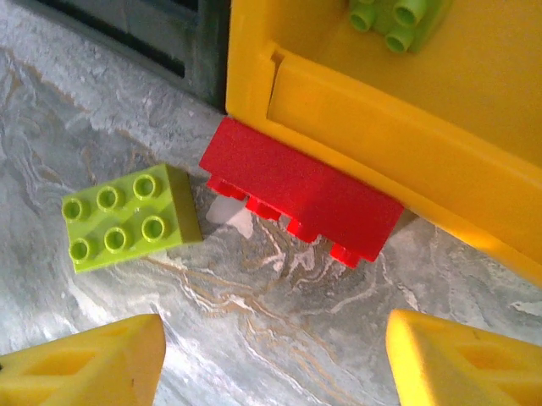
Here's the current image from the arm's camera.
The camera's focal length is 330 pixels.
[request] How far across, left or right, is the red brick seen at (301, 204) from the jaws?
[reply] Right 8 mm.
[request] Please give the three-axis offset from the jaws to the lime brick seen at (398, 17).
A: right 40 mm, then up 81 mm, then forward 51 mm
B: left 40 mm, then up 81 mm, then forward 51 mm
C: right 40 mm, then down 81 mm, then forward 51 mm
D: left 40 mm, then down 81 mm, then forward 51 mm
[reply] A
[request] How deep is the red brick seen at (301, 204) relative to the fingertips, in the gripper's pointing direction?
A: 23 mm
B: 36 mm
[reply] A
[request] Do the fingers need to come up or go down in the wrist cam's view to aim at the red brick seen at (301, 204)?
A: up
B: down
[reply] A
